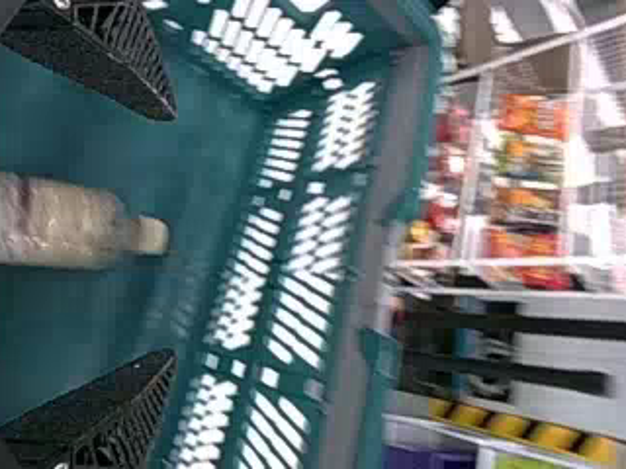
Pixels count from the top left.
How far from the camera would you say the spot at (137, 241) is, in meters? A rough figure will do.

0.39m

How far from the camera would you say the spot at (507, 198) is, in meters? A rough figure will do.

1.27m

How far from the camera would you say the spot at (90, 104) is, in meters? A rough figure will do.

0.40m

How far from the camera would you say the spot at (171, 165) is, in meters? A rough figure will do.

0.45m

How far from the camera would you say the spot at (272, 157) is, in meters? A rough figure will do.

0.48m

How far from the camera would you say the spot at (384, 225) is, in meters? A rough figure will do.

0.31m

